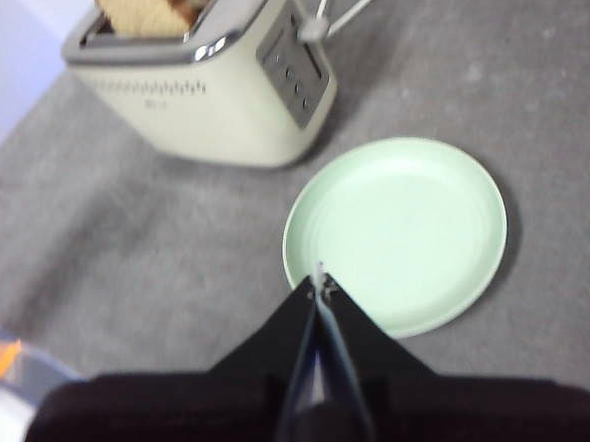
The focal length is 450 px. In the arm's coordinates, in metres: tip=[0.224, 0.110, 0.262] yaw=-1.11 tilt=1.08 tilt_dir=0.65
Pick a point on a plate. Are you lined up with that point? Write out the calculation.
Plate: at (402, 217)
Where the gripper would land if it went straight down: below the image
Error right in the image ≈ 0.002 m
Error up in the image ≈ 0.184 m
Image right, in the arm's axes = (cos(yaw), sin(yaw)) = (cos(-1.11), sin(-1.11)) = (0.445, -0.896)
Image up, in the arm's axes = (-sin(yaw), cos(yaw)) = (0.896, 0.445)
Move = error right × image right + error up × image up = 0.002 × (0.445, -0.896) + 0.184 × (0.896, 0.445) = (0.166, 0.080) m
Target = tip + move = (0.224, 0.110) + (0.166, 0.080) = (0.390, 0.190) m
Distance to move = √(0.166² + 0.080²) = 0.184 m
Lined up (within 0.02 m)? 0.184 ≥ 0.02, so no
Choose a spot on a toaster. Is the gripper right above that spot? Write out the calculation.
Toaster: at (236, 92)
Where the gripper would land if it went straight down: below the image
Error right in the image ≈ -0.116 m
Error up in the image ≈ 0.264 m
Image right, in the arm's axes = (cos(yaw), sin(yaw)) = (cos(-1.11), sin(-1.11)) = (0.445, -0.896)
Image up, in the arm's axes = (-sin(yaw), cos(yaw)) = (0.896, 0.445)
Move = error right × image right + error up × image up = -0.116 × (0.445, -0.896) + 0.264 × (0.896, 0.445) = (0.185, 0.221) m
Target = tip + move = (0.224, 0.110) + (0.185, 0.221) = (0.409, 0.331) m
Distance to move = √(0.185² + 0.221²) = 0.288 m
Lined up (within 0.02 m)? 0.288 ≥ 0.02, so no
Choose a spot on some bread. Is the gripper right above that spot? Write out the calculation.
Bread: at (142, 6)
Where the gripper would land if it went straight down: below the image
Error right in the image ≈ -0.184 m
Error up in the image ≈ 0.330 m
Image right, in the arm's axes = (cos(yaw), sin(yaw)) = (cos(-1.11), sin(-1.11)) = (0.445, -0.896)
Image up, in the arm's axes = (-sin(yaw), cos(yaw)) = (0.896, 0.445)
Move = error right × image right + error up × image up = -0.184 × (0.445, -0.896) + 0.330 × (0.896, 0.445) = (0.214, 0.312) m
Target = tip + move = (0.224, 0.110) + (0.214, 0.312) = (0.438, 0.422) m
Distance to move = √(0.214² + 0.312²) = 0.378 m
Lined up (within 0.02 m)? 0.378 ≥ 0.02, so no
